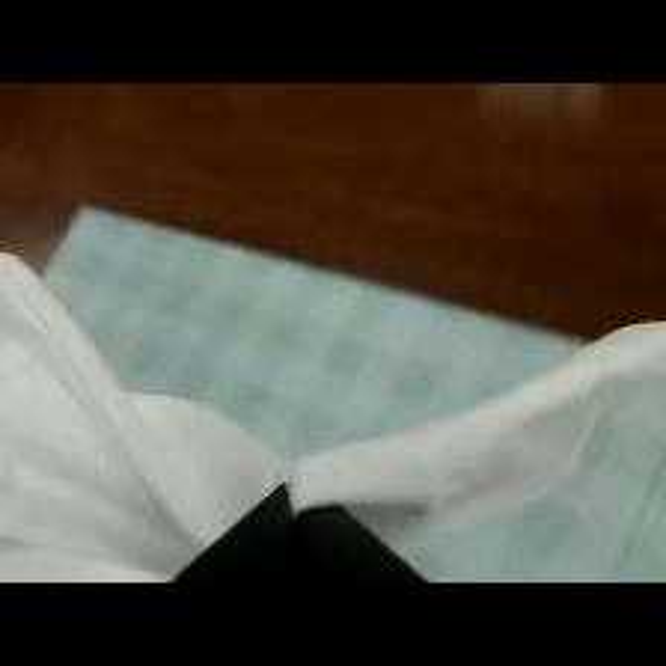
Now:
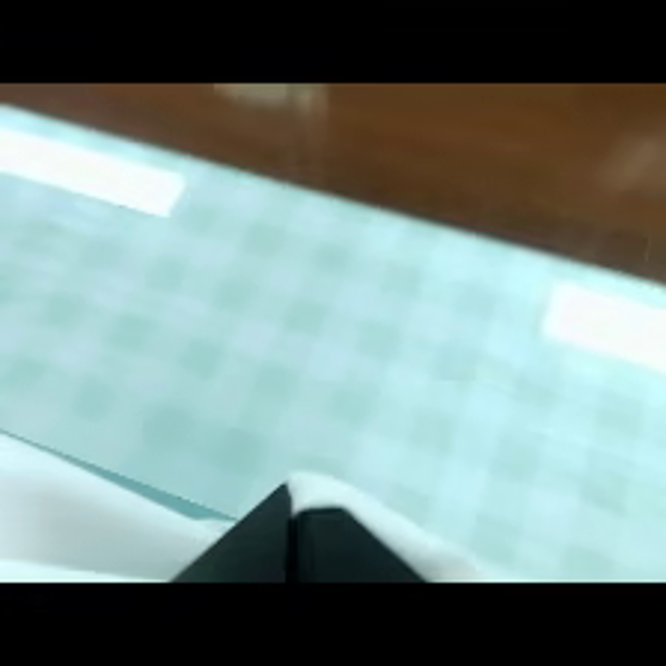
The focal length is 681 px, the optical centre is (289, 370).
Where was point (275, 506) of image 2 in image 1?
on the gripper
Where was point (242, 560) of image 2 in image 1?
on the gripper
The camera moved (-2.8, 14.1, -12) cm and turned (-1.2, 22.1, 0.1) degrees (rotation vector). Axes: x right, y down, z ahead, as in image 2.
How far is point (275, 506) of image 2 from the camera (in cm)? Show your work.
Match in image 1: it moves with the camera, so can't triangulate
Depth by eye: about 17.4 cm
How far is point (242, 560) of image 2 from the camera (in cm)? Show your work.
Match in image 1: it moves with the camera, so can't triangulate
Depth by eye: about 14.0 cm
